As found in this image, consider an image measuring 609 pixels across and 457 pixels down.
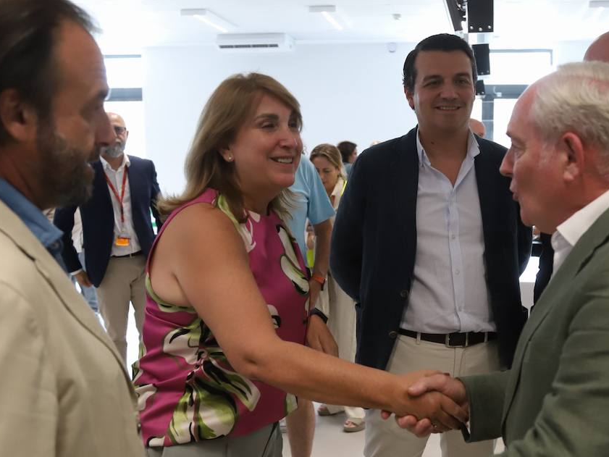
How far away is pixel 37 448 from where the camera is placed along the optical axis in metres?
0.77

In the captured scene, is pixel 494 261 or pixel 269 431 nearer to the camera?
pixel 269 431

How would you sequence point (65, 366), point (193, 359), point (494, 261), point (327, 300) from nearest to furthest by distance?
1. point (65, 366)
2. point (193, 359)
3. point (494, 261)
4. point (327, 300)

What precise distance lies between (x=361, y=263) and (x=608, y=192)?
1447 millimetres

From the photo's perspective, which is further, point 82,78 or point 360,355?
point 360,355

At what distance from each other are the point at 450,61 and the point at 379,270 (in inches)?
29.4

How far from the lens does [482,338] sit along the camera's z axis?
2.14 metres

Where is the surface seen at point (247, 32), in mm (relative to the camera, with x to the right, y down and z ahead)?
(-907, -3180, 11239)

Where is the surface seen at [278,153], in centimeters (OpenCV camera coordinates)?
(-6, -18, 163)

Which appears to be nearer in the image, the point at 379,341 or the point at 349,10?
the point at 379,341

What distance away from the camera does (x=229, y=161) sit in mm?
1649

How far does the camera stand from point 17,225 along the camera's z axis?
0.86 meters

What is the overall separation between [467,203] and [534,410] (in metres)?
1.22

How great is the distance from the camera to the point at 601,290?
2.96 feet

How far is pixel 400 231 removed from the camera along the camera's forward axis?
2.18 metres

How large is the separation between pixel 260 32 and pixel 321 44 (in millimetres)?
1380

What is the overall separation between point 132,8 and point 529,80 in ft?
23.1

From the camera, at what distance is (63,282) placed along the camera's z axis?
3.00 ft

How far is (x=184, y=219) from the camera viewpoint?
1.48 m

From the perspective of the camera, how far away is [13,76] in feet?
2.83

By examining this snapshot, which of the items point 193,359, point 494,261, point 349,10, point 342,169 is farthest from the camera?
point 349,10

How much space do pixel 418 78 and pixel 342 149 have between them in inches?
169

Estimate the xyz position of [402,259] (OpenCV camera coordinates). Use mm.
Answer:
(318, 100, 2157)
